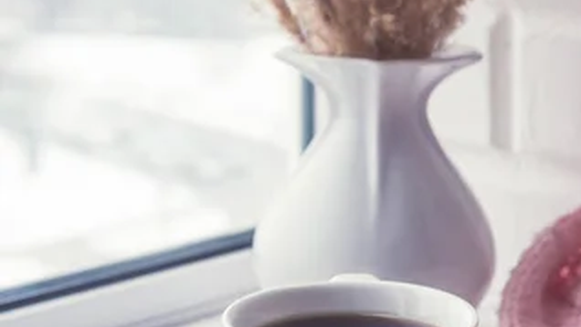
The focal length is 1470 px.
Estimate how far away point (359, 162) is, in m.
0.798
